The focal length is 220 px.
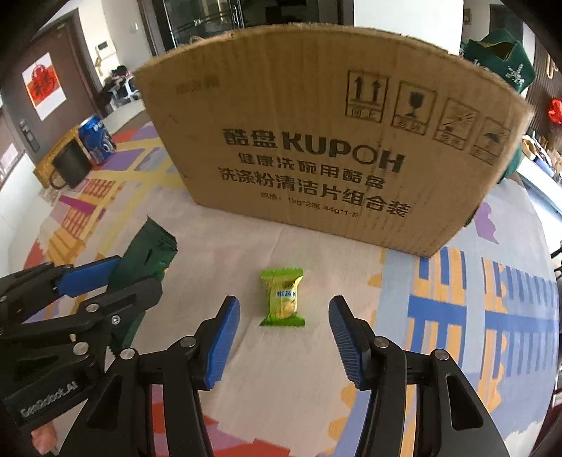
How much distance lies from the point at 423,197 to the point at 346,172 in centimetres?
4.7

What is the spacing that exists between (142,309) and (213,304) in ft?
0.203

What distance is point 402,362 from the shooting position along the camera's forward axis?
6.1 centimetres

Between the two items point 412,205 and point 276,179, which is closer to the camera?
point 412,205

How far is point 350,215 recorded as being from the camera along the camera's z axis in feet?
0.456

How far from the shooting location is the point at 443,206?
0.099m

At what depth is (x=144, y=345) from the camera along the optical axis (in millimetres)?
134

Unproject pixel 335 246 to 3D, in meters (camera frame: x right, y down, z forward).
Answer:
(0.040, 0.003, 0.166)

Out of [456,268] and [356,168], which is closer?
[356,168]

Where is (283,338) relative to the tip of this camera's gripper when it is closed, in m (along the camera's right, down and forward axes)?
(-0.002, 0.027, 0.004)

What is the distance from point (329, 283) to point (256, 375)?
81 millimetres

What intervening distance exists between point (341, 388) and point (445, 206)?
128 millimetres

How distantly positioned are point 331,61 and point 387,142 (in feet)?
0.145

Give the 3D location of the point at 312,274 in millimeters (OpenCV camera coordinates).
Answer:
(20, 24, 156)

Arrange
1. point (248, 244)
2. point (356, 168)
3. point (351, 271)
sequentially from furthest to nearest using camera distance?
point (248, 244) → point (351, 271) → point (356, 168)

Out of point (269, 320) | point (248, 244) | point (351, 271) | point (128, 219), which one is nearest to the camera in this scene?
point (269, 320)

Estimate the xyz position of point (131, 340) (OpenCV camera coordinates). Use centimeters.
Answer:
(-9.4, 6.0, 9.8)

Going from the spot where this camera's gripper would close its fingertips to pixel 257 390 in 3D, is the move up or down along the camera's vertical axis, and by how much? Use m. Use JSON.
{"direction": "down", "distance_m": 0.059}

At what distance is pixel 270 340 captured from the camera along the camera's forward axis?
5.26 inches

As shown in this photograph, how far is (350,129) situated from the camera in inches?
3.38

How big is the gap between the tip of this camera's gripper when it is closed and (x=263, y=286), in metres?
0.030

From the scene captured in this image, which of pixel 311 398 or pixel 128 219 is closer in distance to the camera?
pixel 311 398

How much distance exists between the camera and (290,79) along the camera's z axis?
73 millimetres

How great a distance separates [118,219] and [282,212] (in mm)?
212

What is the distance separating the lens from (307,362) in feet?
0.406

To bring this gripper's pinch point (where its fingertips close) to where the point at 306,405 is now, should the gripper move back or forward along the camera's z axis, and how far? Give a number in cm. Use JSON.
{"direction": "back", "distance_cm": 2.1}

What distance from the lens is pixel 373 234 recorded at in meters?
0.148
